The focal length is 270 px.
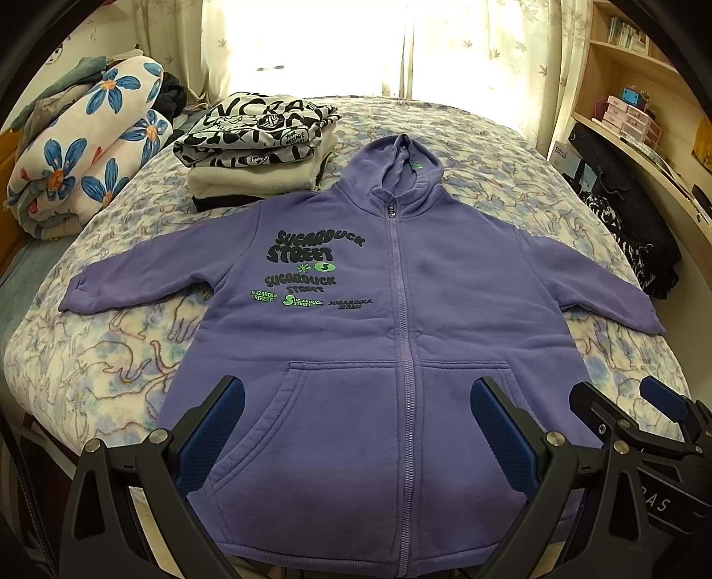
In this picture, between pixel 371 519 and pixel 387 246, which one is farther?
pixel 387 246

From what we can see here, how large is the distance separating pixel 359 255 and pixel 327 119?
0.35 metres

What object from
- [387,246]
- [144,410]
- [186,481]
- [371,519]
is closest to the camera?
[186,481]

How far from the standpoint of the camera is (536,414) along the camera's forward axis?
0.22 meters

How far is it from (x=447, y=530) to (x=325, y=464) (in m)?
0.12

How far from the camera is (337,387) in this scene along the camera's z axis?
0.805 feet

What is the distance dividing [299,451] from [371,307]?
18.2 cm

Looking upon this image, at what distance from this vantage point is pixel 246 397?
0.23m

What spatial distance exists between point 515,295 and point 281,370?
323mm

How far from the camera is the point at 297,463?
0.636 feet

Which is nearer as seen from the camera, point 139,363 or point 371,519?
point 371,519

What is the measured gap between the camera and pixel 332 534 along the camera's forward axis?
159 millimetres

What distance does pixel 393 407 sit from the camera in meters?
0.23

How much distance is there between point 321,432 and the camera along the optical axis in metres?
0.21

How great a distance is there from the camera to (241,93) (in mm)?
499

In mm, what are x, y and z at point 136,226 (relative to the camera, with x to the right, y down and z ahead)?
(-482, -167, 451)

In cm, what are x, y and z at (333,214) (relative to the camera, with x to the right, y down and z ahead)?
(-3.4, -14.6, 44.6)

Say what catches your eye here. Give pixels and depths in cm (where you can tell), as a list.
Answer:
- floral-print quilted bed (111, 370)
- purple zip-front fleece hoodie (445, 312): 32.4 cm
